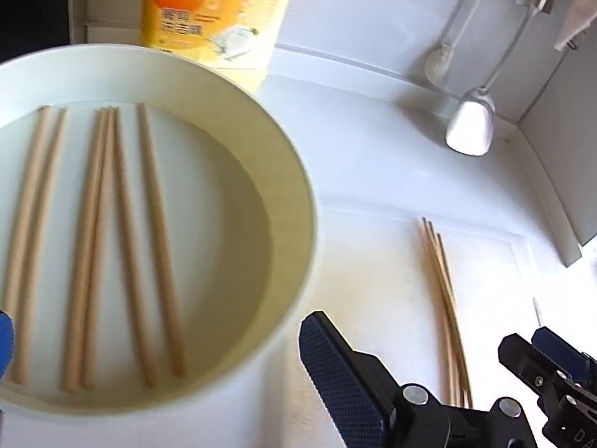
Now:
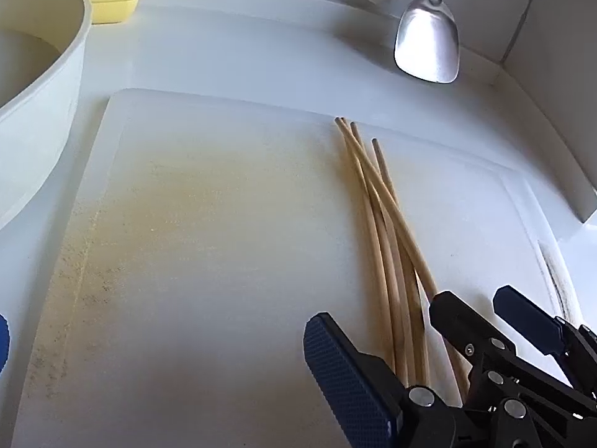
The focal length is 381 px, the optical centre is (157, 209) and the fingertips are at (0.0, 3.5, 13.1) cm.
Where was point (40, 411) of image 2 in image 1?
[299, 443]
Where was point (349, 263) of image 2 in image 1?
[429, 337]
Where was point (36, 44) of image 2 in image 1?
[204, 138]
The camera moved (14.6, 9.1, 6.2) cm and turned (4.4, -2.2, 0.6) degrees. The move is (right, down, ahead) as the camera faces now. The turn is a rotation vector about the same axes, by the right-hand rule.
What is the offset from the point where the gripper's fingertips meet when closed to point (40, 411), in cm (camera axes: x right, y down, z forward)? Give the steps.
In image 1: (299, 443)
Lens distortion: too large to triangulate
Depth by eye ≈ 12.5 cm
Right of the camera ≈ -4.4 cm
Down from the camera ≈ 7.6 cm
From the fingertips = (right, down, depth) − fingertips = (-4.4, 7.6, 12.5) − (0.0, 3.5, 13.1) = (-4.4, 4.1, -0.6) cm
Is that point where the fingertips would close? no
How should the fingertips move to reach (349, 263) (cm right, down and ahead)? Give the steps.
In image 1: (429, 337)
Lens distortion: too large to triangulate
Depth by eye ≈ 17.2 cm
Right of the camera ≈ 9.6 cm
Down from the camera ≈ 2.7 cm
From the fingertips = (right, down, depth) − fingertips = (9.6, 2.7, 17.2) − (0.0, 3.5, 13.1) = (9.6, -0.8, 4.1) cm
Is that point where the fingertips would close? no
